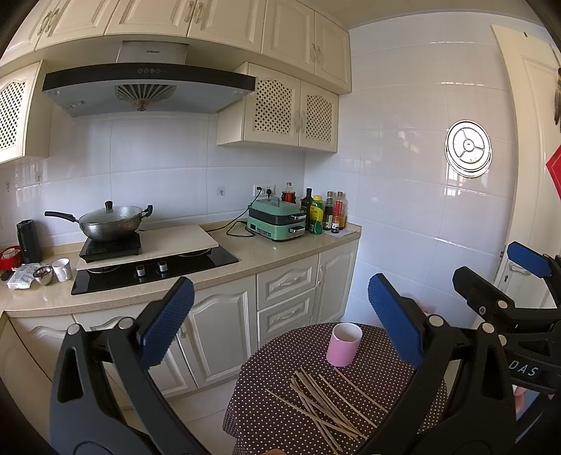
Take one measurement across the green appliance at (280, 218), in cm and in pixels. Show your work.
Real size ≈ 34.6 cm
Edges: (247, 217), (305, 220)
Apparent size = √((305 - 247)² + (220 - 217)²) = 58 px
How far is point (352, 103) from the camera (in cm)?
128.7
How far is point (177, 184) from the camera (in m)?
1.133
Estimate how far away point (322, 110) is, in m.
1.295
